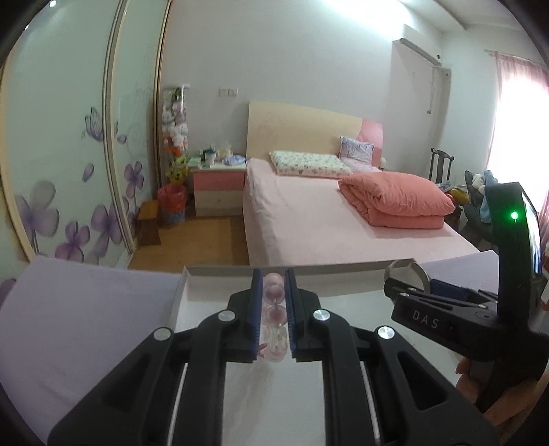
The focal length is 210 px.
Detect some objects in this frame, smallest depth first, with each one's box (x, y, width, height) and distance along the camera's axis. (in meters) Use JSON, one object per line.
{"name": "white tray", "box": [171, 260, 289, 186], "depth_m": 0.130}
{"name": "pink quilt", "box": [339, 172, 116, 57], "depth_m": 0.993}
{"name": "bed", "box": [243, 102, 235, 164], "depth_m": 1.046}
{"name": "wooden stool", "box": [138, 200, 23, 45], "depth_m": 1.334}
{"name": "red trash bin", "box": [157, 184, 30, 41], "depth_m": 1.568}
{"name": "floral pillow", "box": [270, 151, 82, 27], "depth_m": 1.637}
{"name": "pink nightstand", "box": [191, 164, 55, 52], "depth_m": 1.738}
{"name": "dark wooden chair", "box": [429, 148, 26, 36], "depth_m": 1.818}
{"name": "floral pillow", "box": [340, 136, 35, 29], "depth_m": 1.926}

